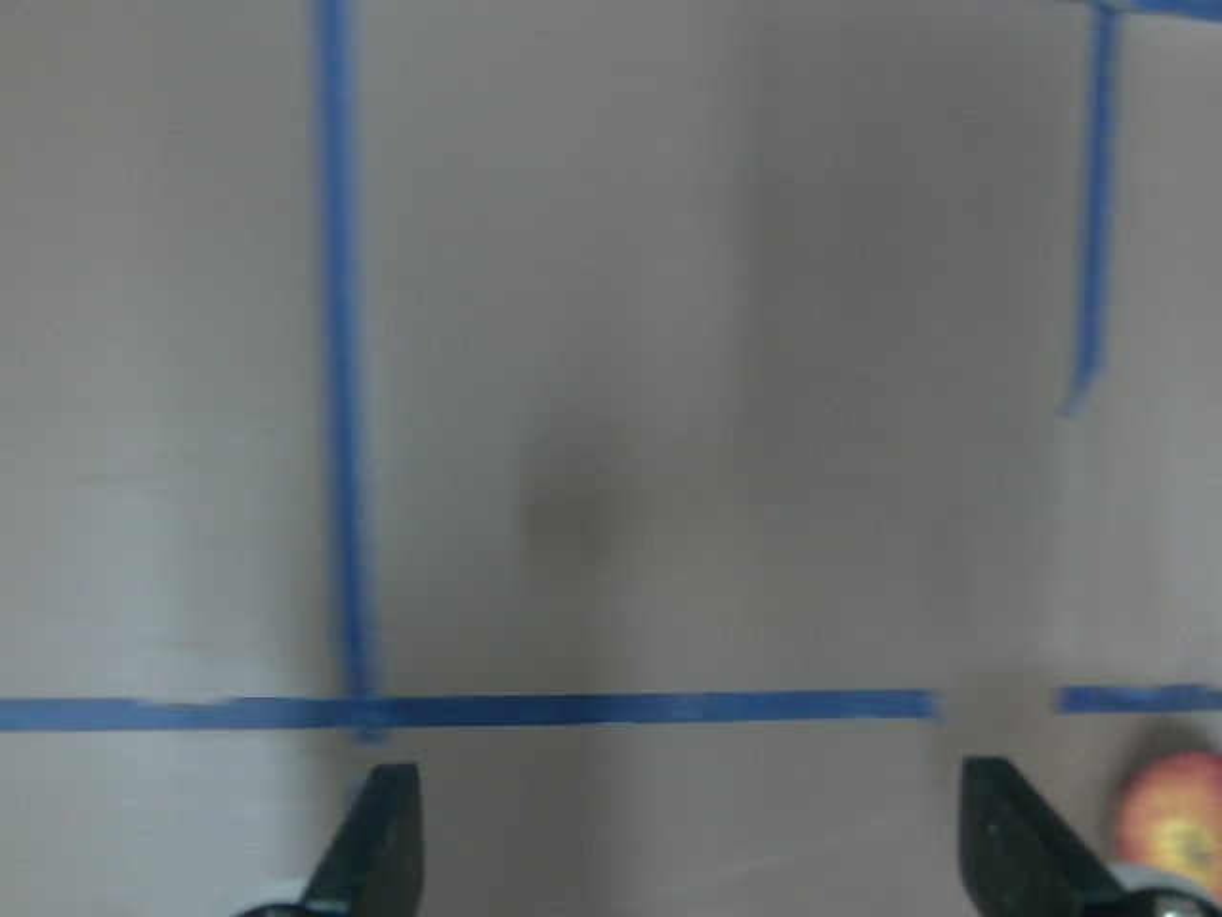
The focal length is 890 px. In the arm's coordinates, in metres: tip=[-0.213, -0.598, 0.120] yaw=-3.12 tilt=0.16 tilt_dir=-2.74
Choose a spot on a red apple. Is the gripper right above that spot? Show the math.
Red apple: at (1169, 816)
Where the gripper would land: (599, 616)
Error right in the image ~ 0.206 m
Error up in the image ~ -0.083 m
Image right, in the arm's axes = (cos(yaw), sin(yaw)) = (cos(-3.12), sin(-3.12)) = (-1.000, -0.022)
Image up, in the arm's axes = (-sin(yaw), cos(yaw)) = (0.022, -1.000)
Move = error right * image right + error up * image up = 0.206 * (-1.000, -0.022) + (-0.083) * (0.022, -1.000) = (-0.208, 0.078) m
Target = tip + move = (-0.213, -0.598) + (-0.208, 0.078) = (-0.421, -0.520) m
Distance to move = sqrt((-0.208)**2 + 0.078**2) = 0.222 m
Lined up (within 0.02 m)? 0.222 >= 0.02, so no
